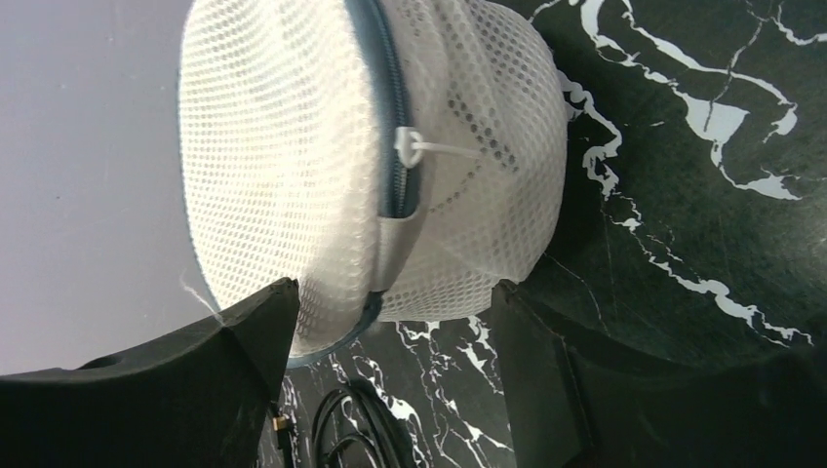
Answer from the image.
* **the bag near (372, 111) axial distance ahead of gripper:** 12 mm
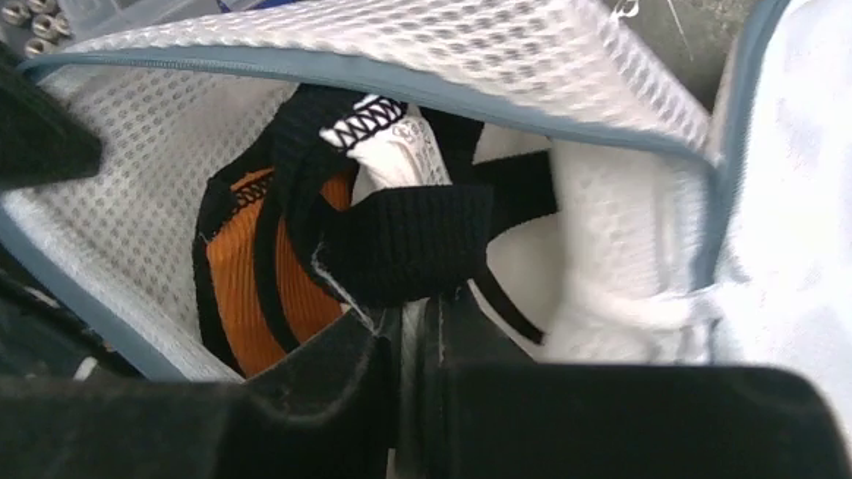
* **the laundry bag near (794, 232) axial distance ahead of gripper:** 21 mm
